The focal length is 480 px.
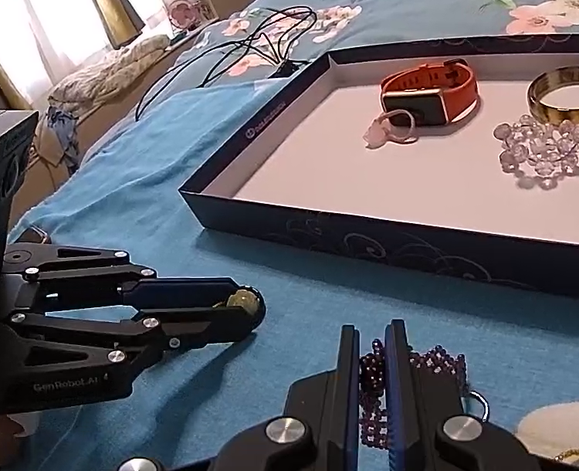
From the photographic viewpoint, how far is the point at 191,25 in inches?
97.92

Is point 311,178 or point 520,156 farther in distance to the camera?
point 311,178

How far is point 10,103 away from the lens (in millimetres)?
2059

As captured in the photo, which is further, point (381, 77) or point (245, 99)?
point (245, 99)

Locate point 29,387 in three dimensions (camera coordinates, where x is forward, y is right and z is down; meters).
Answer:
(0.152, -0.099, 0.056)

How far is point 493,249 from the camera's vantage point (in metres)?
0.167

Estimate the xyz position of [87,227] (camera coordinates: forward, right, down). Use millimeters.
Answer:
(413, -188, -6)

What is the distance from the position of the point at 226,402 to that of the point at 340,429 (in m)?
0.137

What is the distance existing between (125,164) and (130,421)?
0.334 metres

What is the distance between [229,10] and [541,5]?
2.330 m

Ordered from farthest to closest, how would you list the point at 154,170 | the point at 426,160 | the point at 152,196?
the point at 154,170, the point at 152,196, the point at 426,160

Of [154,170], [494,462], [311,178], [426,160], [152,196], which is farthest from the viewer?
[154,170]

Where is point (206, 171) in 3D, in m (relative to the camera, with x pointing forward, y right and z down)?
(0.318, -0.057, -0.043)

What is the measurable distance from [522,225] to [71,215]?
40.4 cm

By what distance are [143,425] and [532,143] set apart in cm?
25.2

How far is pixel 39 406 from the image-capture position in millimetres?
155

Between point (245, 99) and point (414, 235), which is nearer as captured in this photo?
point (414, 235)

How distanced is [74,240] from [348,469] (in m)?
0.392

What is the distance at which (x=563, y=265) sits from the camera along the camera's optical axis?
151 mm

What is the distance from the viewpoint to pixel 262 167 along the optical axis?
347 mm

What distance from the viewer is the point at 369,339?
0.642ft

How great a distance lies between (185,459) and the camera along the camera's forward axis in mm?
190

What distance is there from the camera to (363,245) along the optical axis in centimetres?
21.7
